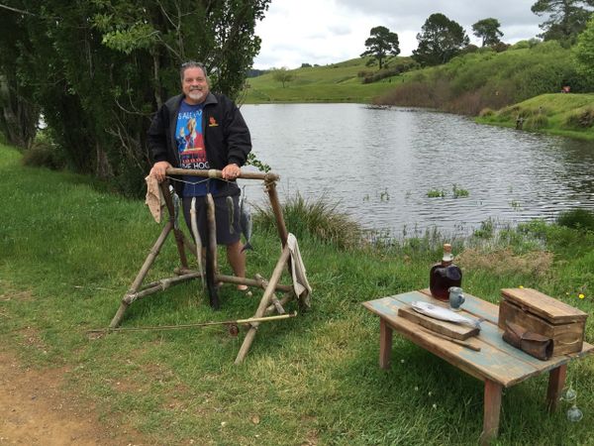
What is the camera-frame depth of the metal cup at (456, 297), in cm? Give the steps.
Edges: (456, 286), (456, 309)
True size across the view ≈ 16.1 cm
Size in the image = 309 - 286 = 23 px
Focal length ≈ 500 px
Depth = focal length · true size / size in the image = 500 · 16.1 / 23 = 350.0 cm
